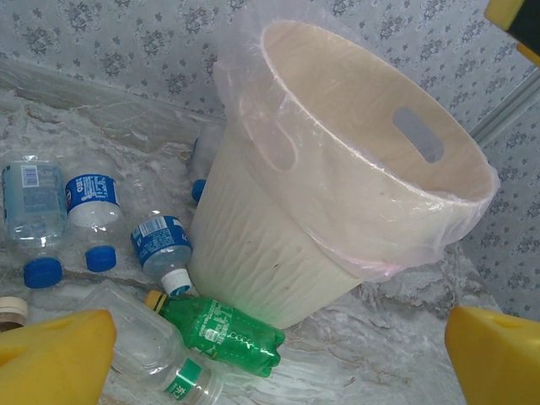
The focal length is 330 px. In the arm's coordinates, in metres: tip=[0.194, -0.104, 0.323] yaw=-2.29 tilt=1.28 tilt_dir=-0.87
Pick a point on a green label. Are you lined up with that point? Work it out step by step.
Green label: pixel (186, 377)
Going straight down, the gripper lands: below the image
Gap right in the image ≈ 0.036 m
Gap up in the image ≈ 0.066 m
Image right, in the arm's axes = (cos(yaw), sin(yaw)) = (cos(-2.29), sin(-2.29)) = (-0.659, -0.752)
Image up, in the arm's axes = (-sin(yaw), cos(yaw)) = (0.752, -0.659)
Move = gap right × image right + gap up × image up = 0.036 × (-0.659, -0.752) + 0.066 × (0.752, -0.659) = (0.026, -0.071) m
Goal = tip + move = (0.194, -0.104) + (0.026, -0.071) = (0.220, -0.175) m
Distance to move = √(0.026² + (-0.071)²) = 0.076 m
Lined up (within 0.02 m)? 0.076 ≥ 0.02, so no
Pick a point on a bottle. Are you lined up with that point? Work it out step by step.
Bottle: pixel (213, 328)
Going straight down, the gripper lands: below the image
Gap right in the image ≈ 0.051 m
Gap up in the image ≈ 0.113 m
Image right, in the arm's axes = (cos(yaw), sin(yaw)) = (cos(-2.29), sin(-2.29)) = (-0.659, -0.752)
Image up, in the arm's axes = (-sin(yaw), cos(yaw)) = (0.752, -0.659)
Move = gap right × image right + gap up × image up = 0.051 × (-0.659, -0.752) + 0.113 × (0.752, -0.659) = (0.051, -0.113) m
Goal = tip + move = (0.194, -0.104) + (0.051, -0.113) = (0.245, -0.217) m
Distance to move = √(0.051² + (-0.113)²) = 0.124 m
Lined up (within 0.02 m)? 0.124 ≥ 0.02, so no
